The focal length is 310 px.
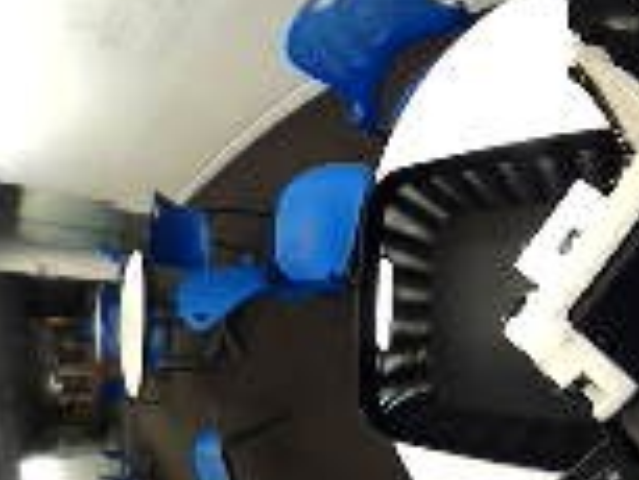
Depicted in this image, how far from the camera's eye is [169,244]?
1.729 metres

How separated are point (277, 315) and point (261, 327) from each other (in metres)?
0.225

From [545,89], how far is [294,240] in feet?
3.409

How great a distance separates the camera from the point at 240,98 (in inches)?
106.62

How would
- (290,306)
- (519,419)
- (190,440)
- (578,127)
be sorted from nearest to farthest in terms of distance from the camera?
(519,419) < (578,127) < (290,306) < (190,440)

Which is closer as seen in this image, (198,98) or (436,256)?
(436,256)

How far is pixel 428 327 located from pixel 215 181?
3706 mm

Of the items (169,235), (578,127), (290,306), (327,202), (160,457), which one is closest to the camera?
(578,127)

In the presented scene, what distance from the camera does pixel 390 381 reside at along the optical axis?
34.9 cm

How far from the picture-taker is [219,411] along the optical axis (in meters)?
2.593

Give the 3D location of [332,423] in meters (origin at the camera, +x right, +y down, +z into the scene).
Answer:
(0.022, 1.013, 1.595)

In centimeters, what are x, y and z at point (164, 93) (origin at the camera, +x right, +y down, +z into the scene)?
(-135.6, -125.6, 259.9)

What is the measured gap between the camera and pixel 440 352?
1.261 feet

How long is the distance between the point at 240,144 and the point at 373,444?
294.8 centimetres

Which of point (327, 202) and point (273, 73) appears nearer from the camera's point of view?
point (327, 202)

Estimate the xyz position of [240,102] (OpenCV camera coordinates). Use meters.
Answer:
(-0.723, -1.191, 2.763)

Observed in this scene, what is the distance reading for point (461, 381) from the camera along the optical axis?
35.0cm

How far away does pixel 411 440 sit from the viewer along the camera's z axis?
0.827ft

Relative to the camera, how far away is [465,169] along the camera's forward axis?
0.308 meters

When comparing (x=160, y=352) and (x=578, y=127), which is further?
(x=160, y=352)

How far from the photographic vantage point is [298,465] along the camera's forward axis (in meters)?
1.728

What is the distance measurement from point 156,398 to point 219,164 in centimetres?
324.7

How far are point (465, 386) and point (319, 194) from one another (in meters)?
1.011
